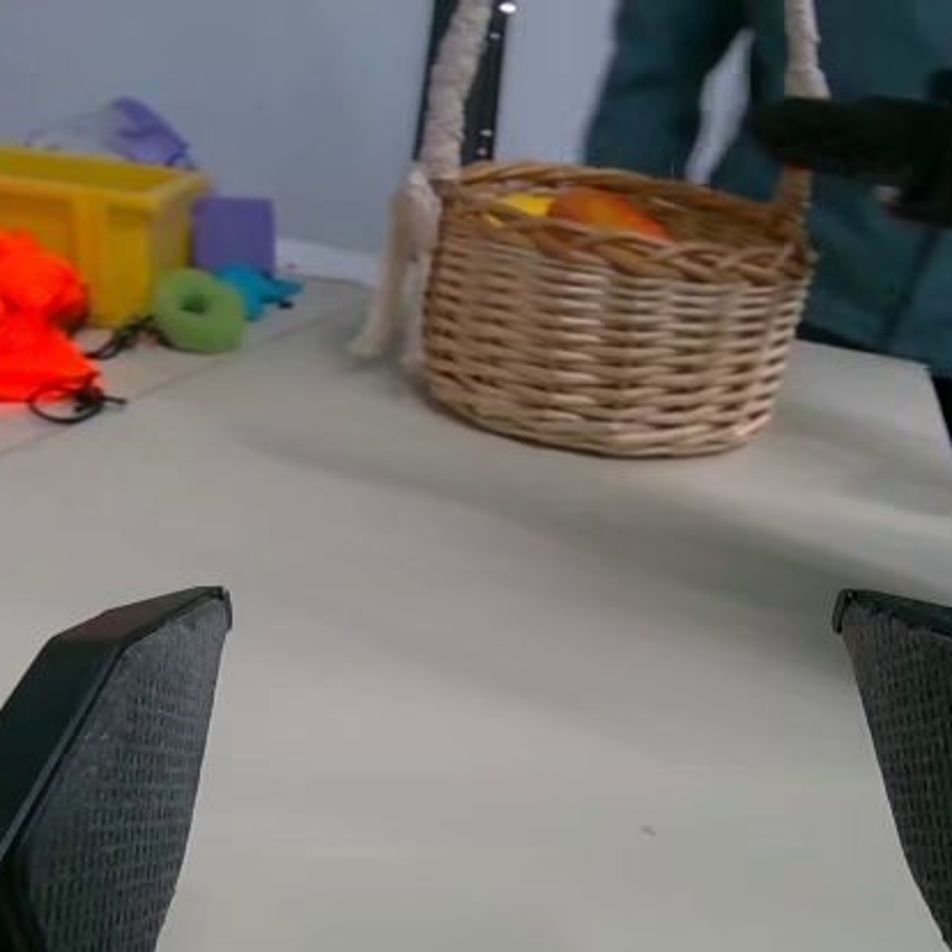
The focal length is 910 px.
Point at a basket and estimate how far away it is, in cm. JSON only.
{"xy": [615, 320], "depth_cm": 40.4}
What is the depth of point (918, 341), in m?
0.754
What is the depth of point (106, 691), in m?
0.070
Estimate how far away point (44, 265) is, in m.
0.474
